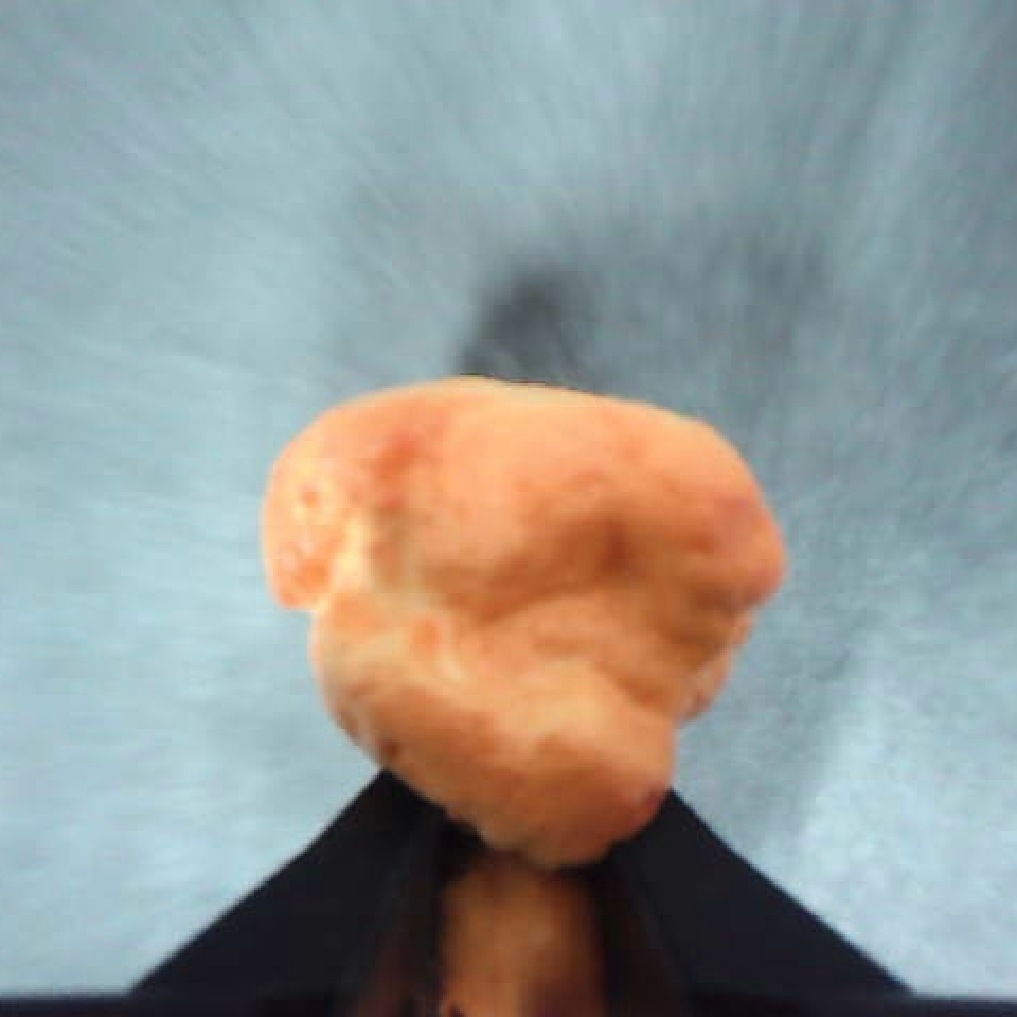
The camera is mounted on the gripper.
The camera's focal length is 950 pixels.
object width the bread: 5.1 cm
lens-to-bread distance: 8.8 cm
